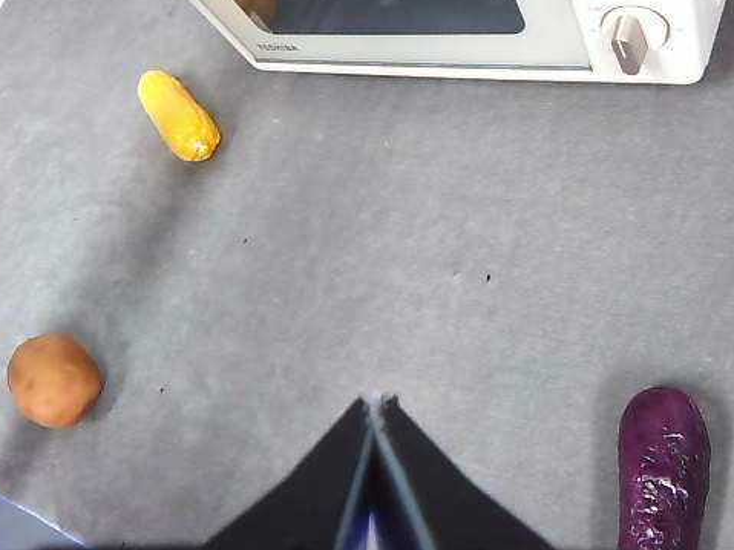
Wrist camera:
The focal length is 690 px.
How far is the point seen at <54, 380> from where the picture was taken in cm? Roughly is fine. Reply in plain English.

Roughly 54 centimetres.

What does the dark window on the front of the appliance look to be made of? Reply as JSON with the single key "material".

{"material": "glass"}

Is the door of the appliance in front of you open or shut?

It looks shut.

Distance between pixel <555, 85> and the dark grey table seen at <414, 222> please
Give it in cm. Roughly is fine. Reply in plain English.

approx 14 centimetres

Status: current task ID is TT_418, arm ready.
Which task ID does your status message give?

TT_418

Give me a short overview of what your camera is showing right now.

I'm looking down at a grey surface with a yellow oblong item, a round brown item and a dark purple oblong vegetable spread out on it. A white Toshiba appliance with a knob and a dark window is at the top of the view. Part of my gripper shows at the bottom.

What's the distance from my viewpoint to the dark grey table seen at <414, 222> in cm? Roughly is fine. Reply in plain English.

51 centimetres from the camera.

